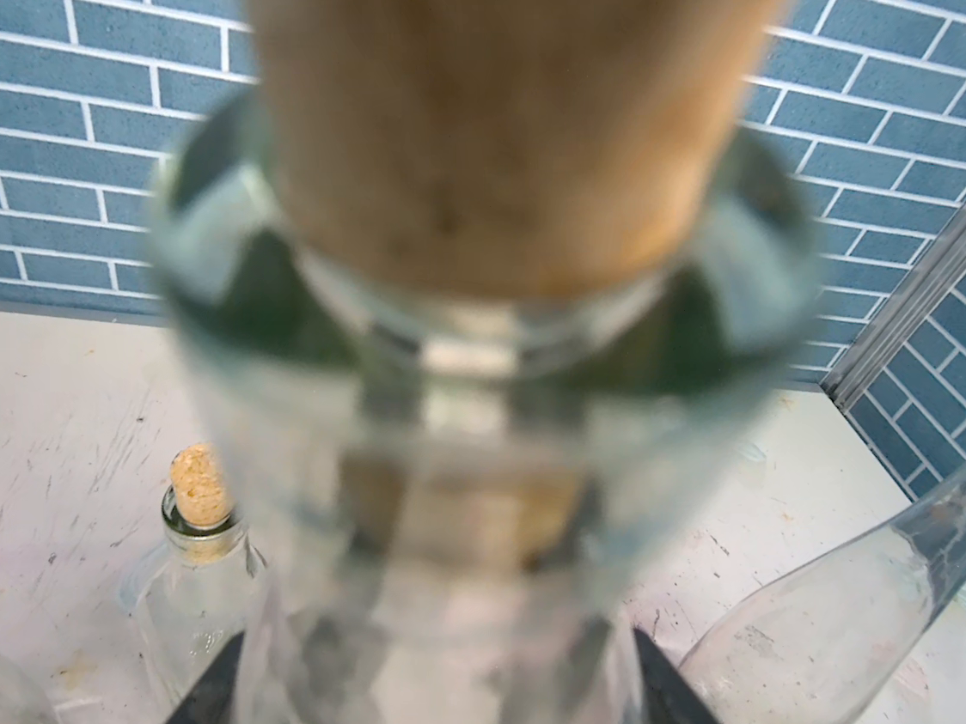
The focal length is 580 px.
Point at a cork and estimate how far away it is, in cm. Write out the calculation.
Pixel: (195, 475)
Edges: (182, 451), (213, 527)
Size in the image = sqrt((213 - 182)^2 + (527 - 451)^2) = 82 px
Physical size: about 2.7 cm
Depth = focal length * physical size / size in the image = 580 * 2.7 / 82 = 19.1 cm
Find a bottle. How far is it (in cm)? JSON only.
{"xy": [797, 657], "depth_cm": 30.1}
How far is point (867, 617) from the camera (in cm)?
27.6
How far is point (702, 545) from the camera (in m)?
0.558
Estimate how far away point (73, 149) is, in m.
0.550
